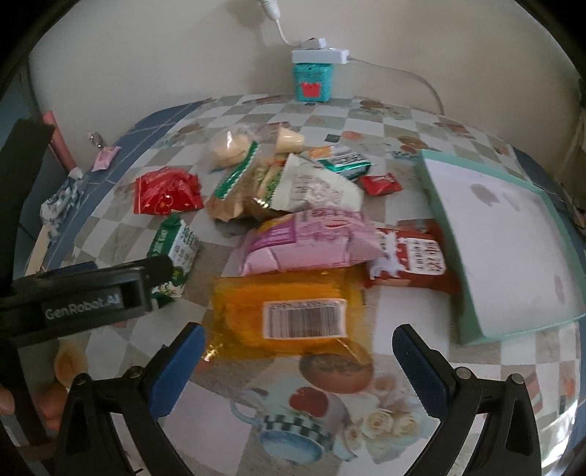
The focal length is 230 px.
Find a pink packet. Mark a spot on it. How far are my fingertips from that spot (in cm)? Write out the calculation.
Where the fingertips would meet: at (298, 320), depth ≈ 12.9 cm
Pink packet: at (311, 242), depth ≈ 14.6 cm
Ahead = object depth - fingertip depth = 14.6 - 12.9 = 1.7 cm
Right of the fingertips ≈ 0.8 cm
Down from the fingertips ≈ -4.7 cm
Distance = sqrt(ahead^2 + right^2 + down^2) = sqrt(1.7^2 + 0.8^2 + (-4.7)^2) = 5.1 cm
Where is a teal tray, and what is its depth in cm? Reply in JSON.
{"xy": [451, 234], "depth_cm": 16.4}
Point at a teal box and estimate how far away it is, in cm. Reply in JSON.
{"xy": [311, 82], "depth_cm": 35.9}
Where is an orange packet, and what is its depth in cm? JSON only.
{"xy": [289, 311], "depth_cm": 13.0}
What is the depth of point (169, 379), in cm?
6.5
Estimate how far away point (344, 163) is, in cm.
22.2
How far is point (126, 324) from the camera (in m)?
0.166
